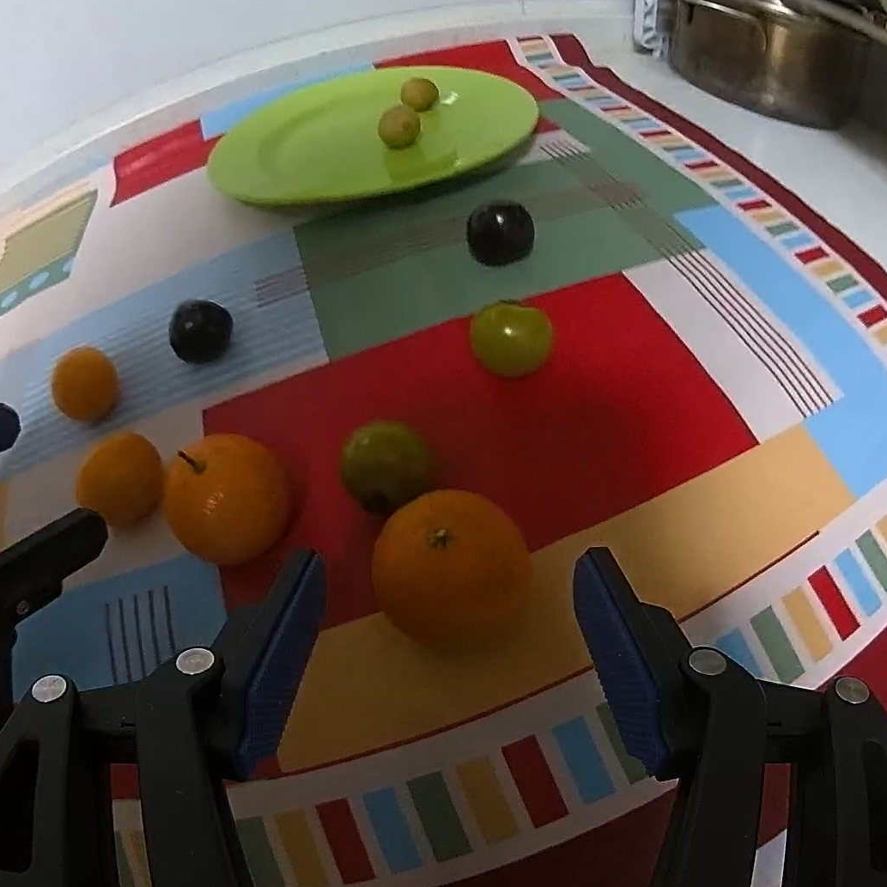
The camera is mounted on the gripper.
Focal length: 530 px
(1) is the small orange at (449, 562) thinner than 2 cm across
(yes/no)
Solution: No
